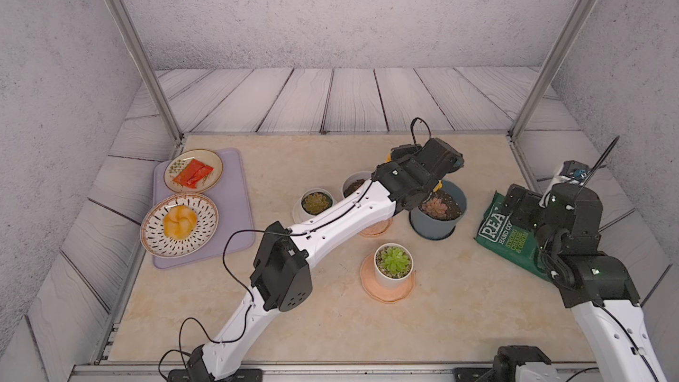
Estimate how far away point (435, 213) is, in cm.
91.2
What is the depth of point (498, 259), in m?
0.932
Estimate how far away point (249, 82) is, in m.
1.118
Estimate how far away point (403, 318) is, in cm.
84.7
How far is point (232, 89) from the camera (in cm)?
113.8
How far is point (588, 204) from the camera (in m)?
0.497
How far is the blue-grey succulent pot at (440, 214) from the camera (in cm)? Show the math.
Endpoints: (417, 236), (463, 191)
True size ~ 16.9 cm
Apparent size = sqrt((463 - 417)**2 + (236 - 191)**2) = 64 px
Focal length ~ 360 px
Distance = focal length * true size / apparent size = 360 * 16.9 / 64 = 95.1 cm
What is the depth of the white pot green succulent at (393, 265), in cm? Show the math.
Endpoints: (373, 265), (413, 265)
True size ~ 9.3 cm
Apparent size = 413 - 373 = 40 px
Distance = focal length * true size / apparent size = 360 * 9.3 / 40 = 83.7 cm
